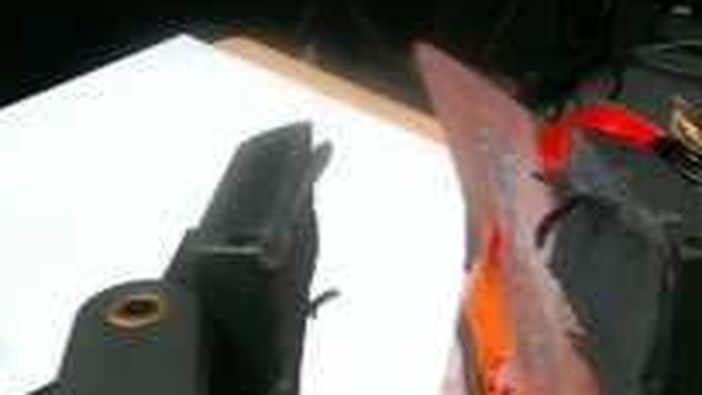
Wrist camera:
- How far back is the surface at (70, 53) relative to the surface at (194, 56), as seen by the camera in centimeters?
- 63.6 centimeters
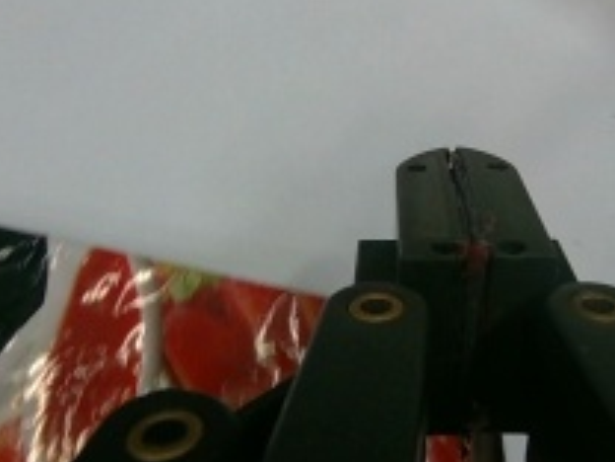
- How far back is the surface at (128, 359) relative to the surface at (551, 327), as seen by the camera in centimeters?
- 7.0 centimeters
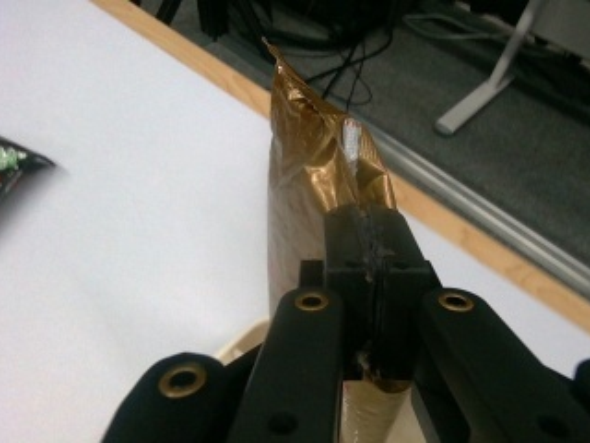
- How far back is the surface at (52, 59) relative to the surface at (439, 261), as seen by the camera in centimeters?
- 12.1 centimeters
